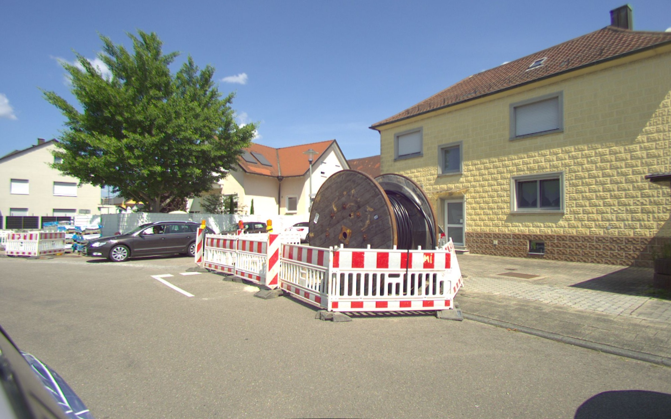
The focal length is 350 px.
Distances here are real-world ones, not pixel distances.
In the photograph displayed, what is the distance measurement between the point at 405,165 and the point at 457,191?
13.0 feet

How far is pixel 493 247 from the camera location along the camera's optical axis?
14456 mm

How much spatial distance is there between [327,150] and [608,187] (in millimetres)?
22089

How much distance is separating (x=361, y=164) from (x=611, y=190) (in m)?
41.5

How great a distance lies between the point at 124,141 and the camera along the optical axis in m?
15.5

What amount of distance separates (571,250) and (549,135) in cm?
412

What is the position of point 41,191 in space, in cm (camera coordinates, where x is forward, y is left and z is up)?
(3519, 2921, 161)

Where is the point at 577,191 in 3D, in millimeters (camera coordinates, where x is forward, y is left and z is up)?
(12180, -8648, 571)

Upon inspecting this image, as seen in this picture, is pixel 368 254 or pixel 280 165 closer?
pixel 368 254

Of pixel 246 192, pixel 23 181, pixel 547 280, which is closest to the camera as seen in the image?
pixel 547 280

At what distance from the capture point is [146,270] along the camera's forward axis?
1090cm

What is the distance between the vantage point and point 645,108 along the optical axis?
10785 mm

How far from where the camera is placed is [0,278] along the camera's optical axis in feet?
29.5

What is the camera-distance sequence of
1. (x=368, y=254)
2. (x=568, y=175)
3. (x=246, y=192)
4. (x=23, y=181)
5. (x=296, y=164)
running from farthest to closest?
(x=23, y=181)
(x=296, y=164)
(x=246, y=192)
(x=568, y=175)
(x=368, y=254)

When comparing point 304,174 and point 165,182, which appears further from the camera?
point 304,174

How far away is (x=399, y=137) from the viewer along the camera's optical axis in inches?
738

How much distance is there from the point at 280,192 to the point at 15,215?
87.5 feet

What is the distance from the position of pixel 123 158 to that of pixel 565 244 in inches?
738

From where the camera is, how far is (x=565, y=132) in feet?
41.0

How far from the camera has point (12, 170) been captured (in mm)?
33552

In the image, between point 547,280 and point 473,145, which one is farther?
point 473,145

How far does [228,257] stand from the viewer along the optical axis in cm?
928

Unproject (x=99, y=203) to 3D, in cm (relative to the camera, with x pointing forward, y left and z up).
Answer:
(3912, 2588, 54)
